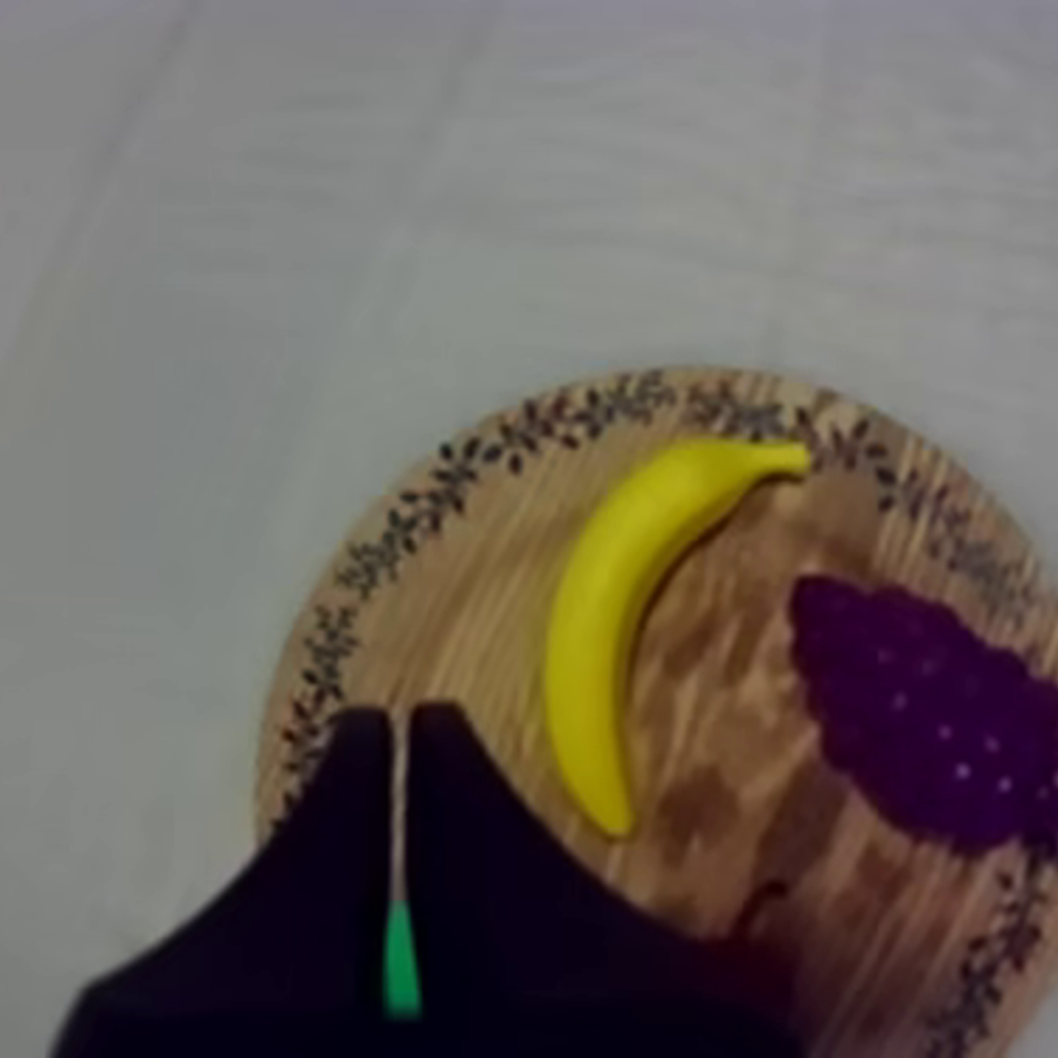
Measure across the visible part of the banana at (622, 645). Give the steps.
Real span ≈ 13.6 cm
Edge pixels: (560, 772), (724, 439)
Apparent span = √((724 − 560)² + (772 − 439)²) = 371 px
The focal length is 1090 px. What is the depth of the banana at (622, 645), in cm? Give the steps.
Depth = focal length × real span ÷ apparent span = 1090 × 13.6 ÷ 371 = 40.0 cm
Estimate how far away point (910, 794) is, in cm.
32.3
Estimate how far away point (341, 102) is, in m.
0.532
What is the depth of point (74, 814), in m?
0.476
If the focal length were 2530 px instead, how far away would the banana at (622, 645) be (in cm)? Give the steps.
Depth = focal length × real span ÷ apparent span = 2530 × 13.6 ÷ 371 = 92.7 cm
